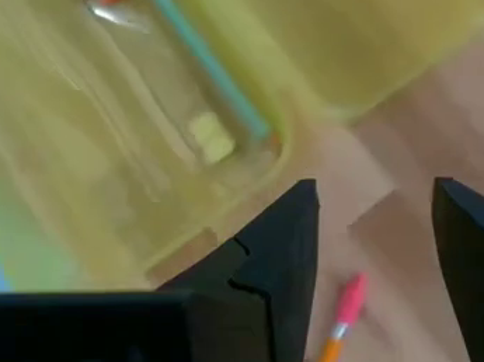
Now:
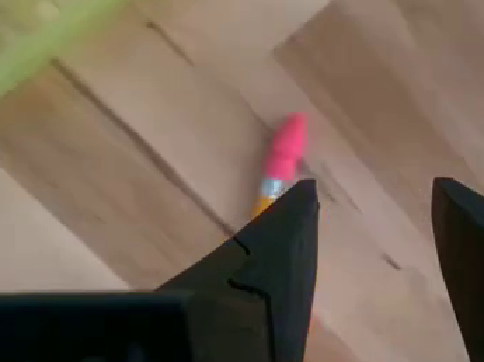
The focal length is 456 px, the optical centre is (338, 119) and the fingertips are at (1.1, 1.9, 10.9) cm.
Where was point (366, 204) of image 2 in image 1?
[412, 344]
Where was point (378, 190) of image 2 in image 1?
[420, 330]
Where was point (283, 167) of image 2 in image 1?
[349, 313]
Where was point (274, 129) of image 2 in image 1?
[344, 284]
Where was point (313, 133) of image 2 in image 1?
[372, 287]
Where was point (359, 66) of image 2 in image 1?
[411, 238]
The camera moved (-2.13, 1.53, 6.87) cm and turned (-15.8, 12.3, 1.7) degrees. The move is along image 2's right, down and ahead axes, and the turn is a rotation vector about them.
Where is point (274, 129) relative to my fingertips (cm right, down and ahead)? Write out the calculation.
In image 1: (344, 284)
Lens distortion: small
Corrected for the turn = (344, 284) rotated by (15.8, -12.3, -1.7) degrees = (250, 154)
Parallax in y = 154 - 129 = 25 px
Pixels from centre = 154 - 119 = 35 px
Depth = (focal length * move down - pixels from centre * move ahead) / parallax = (456 * 1.53 - 35 * 6.87) / 25 = (697.68 - 240.45) / 25 = 457.23 / 25 = 18.3 cm
Right of the camera = (x - centre x) * depth / focal length = (274 - 338) * 18.3 / 456 = -2.6 cm
Down from the camera = (y - centre y) * depth / focal length = (129 - 119) * 18.3 / 456 = 0.4 cm
Offset = (right, down, depth) - fingertips = (-2.6, 0.4, 18.3) - (1.1, 1.9, 10.9) = (-3.7, -1.5, 7.4) cm
If I closed now, would that point be between the fingertips? no
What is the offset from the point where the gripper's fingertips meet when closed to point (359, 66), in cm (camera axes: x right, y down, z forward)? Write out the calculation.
In image 1: (411, 238)
Lens distortion: small
Corrected for the turn = (411, 238) rotated by (15.8, -12.3, -1.7) degrees = (313, 108)
Parallax in x = 313 - 359 = -46 px
Pixels from centre = 313 - 338 = -25 px
Depth = (focal length * move right - pixels from centre * move ahead) / parallax = (456 * (-2.13) - (-25) * 6.87) / (-46) = (-971.28 - (-171.75)) / (-46) = -799.53 / (-46) = 17.4 cm
Right of the camera = (x - centre x) * depth / focal length = (359 - 338) * 17.4 / 456 = 0.8 cm
Down from the camera = (y - centre y) * depth / focal length = (66 - 119) * 17.4 / 456 = -2.0 cm
Offset = (right, down, depth) - fingertips = (0.8, -2.0, 17.4) - (1.1, 1.9, 10.9) = (-0.3, -3.9, 6.5) cm
If I closed now, would that point be between the fingertips? no
